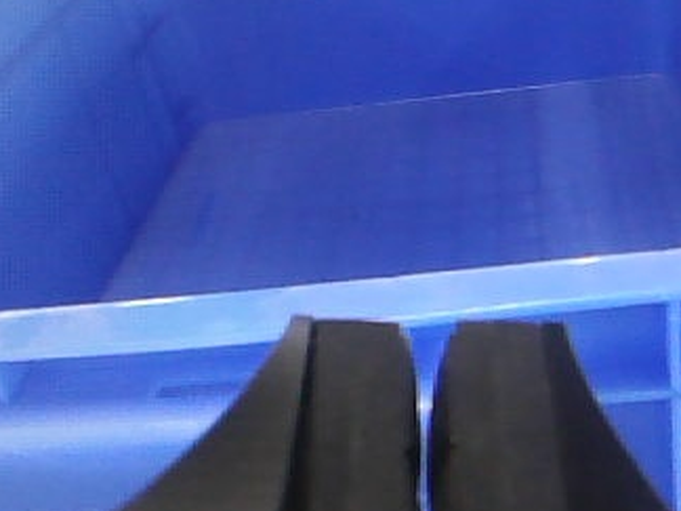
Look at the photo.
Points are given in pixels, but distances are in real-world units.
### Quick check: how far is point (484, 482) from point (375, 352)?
Approximately 24 mm.

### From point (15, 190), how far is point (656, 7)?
My estimate is 346 mm.

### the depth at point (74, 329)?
Close to 215 mm.

